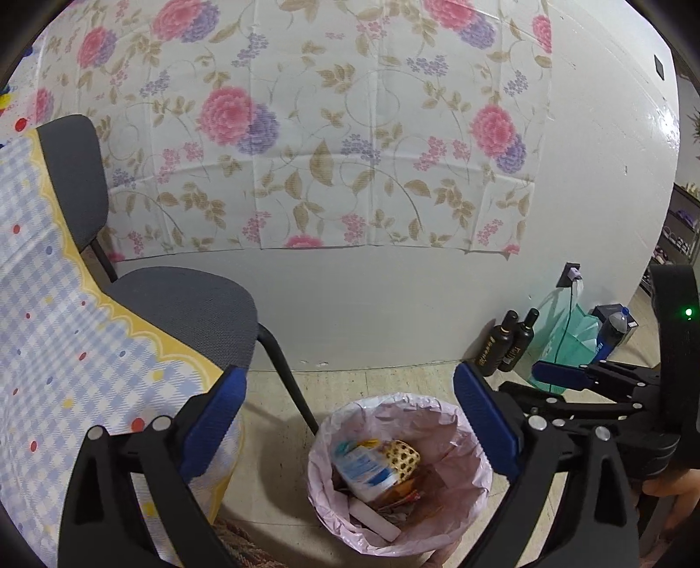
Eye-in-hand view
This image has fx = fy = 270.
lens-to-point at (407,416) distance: 43.1 cm
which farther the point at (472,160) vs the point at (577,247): The point at (577,247)
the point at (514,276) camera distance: 62.9 cm
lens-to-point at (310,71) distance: 33.3 cm
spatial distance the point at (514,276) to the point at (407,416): 47.5 cm
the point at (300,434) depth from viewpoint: 62.5 cm
